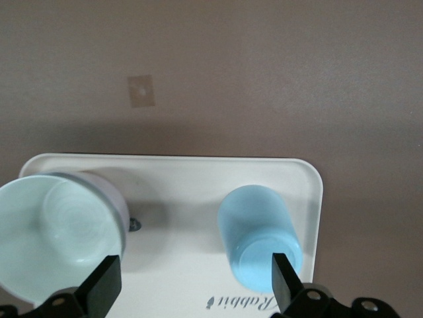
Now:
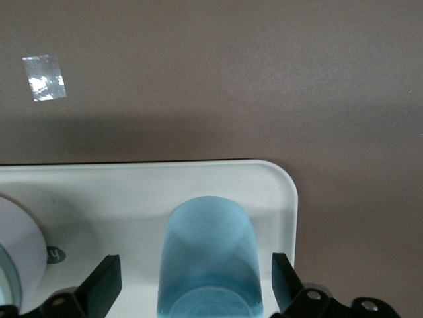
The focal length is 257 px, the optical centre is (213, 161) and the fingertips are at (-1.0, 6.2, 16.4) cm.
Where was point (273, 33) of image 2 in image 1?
[310, 65]
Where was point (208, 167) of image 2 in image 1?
[255, 163]
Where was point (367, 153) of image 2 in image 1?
[377, 157]
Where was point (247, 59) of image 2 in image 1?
[290, 84]
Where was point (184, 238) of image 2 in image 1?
[240, 212]
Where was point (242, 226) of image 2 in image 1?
[282, 207]
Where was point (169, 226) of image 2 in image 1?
[225, 205]
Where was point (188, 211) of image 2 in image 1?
[240, 194]
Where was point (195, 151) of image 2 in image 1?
[246, 150]
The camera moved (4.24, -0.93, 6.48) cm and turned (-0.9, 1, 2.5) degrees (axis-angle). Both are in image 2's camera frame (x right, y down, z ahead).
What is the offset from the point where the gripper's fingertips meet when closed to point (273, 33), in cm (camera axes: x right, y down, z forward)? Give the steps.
Match in image 1: (310, 65)
Lens distortion: small
With the camera's turn undone = (310, 65) rotated by (0.9, -1, -2.5) degrees = (301, 57)
Shift in x = 301 - 273 = 28 px
Pixels from centre = 301 - 213 = 88 px
Depth = (focal length * move right - pixels from centre * move ahead) / shift = (257 * 4.24 - 88 * 6.48) / 28 = (1089.68 - 570.24) / 28 = 519.44 / 28 = 18.6 cm
Right of the camera = (x - centre x) * depth / focal length = (273 - 213) * 18.6 / 257 = 4.3 cm
Down from the camera = (y - centre y) * depth / focal length = (33 - 161) * 18.6 / 257 = -9.3 cm
Offset = (right, down, depth) - fingertips = (4.3, -9.3, 18.6) - (-1.0, 6.2, 16.4) = (5.3, -15.5, 2.2) cm
Between the fingers? no
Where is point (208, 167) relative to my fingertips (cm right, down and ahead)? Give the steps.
Match in image 1: (255, 163)
Lens distortion: small
With the camera's turn undone = (255, 163) rotated by (0.9, -1, -2.5) degrees = (250, 157)
Shift in x = 250 - 208 = 42 px
Pixels from centre = 250 - 213 = 37 px
Depth = (focal length * move right - pixels from centre * move ahead) / shift = (257 * 4.24 - 37 * 6.48) / 42 = (1089.68 - 239.76) / 42 = 849.92 / 42 = 20.2 cm
Right of the camera = (x - centre x) * depth / focal length = (208 - 213) * 20.2 / 257 = -0.4 cm
Down from the camera = (y - centre y) * depth / focal length = (167 - 161) * 20.2 / 257 = 0.5 cm
Offset = (right, down, depth) - fingertips = (-0.4, 0.5, 20.2) - (-1.0, 6.2, 16.4) = (0.6, -5.7, 3.8) cm
Between the fingers? no
